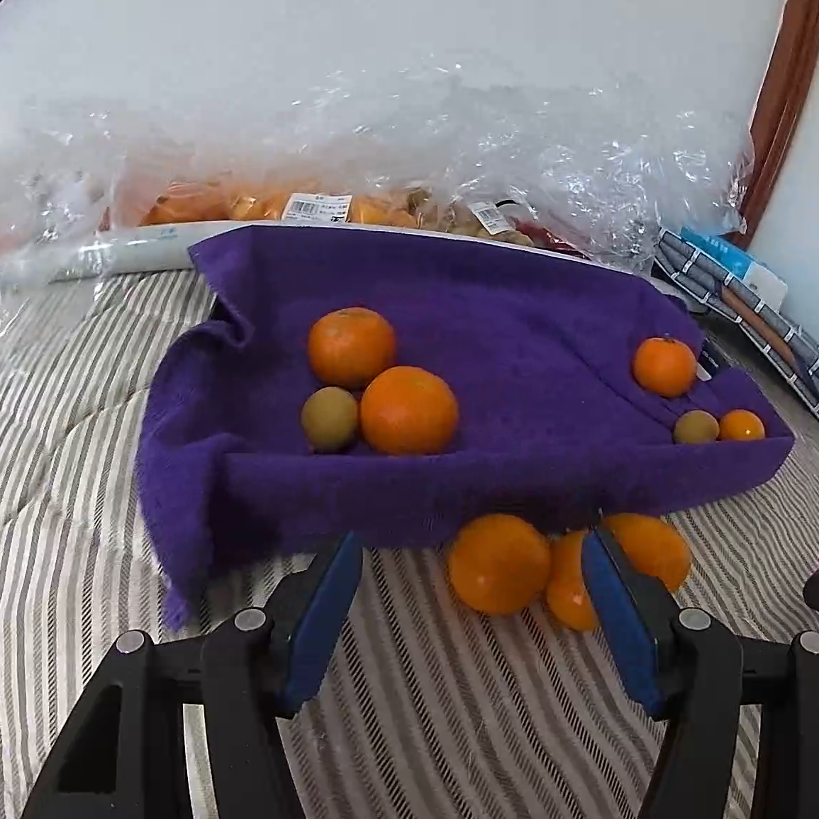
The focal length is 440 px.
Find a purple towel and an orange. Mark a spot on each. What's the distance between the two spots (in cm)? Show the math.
Purple towel: at (532, 337), depth ≈ 28.0 cm
Orange: at (496, 561), depth ≈ 13.0 cm
Difference across the image ≈ 10.3 cm
Depth difference = 28.0 - 13.0 = 15.0 cm
Total distance = √(difference across the image² + depth difference²) = √(10.3² + 15.0²) = 18.2 cm
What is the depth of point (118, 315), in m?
0.20
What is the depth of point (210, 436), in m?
0.13
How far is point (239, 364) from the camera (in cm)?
17.0
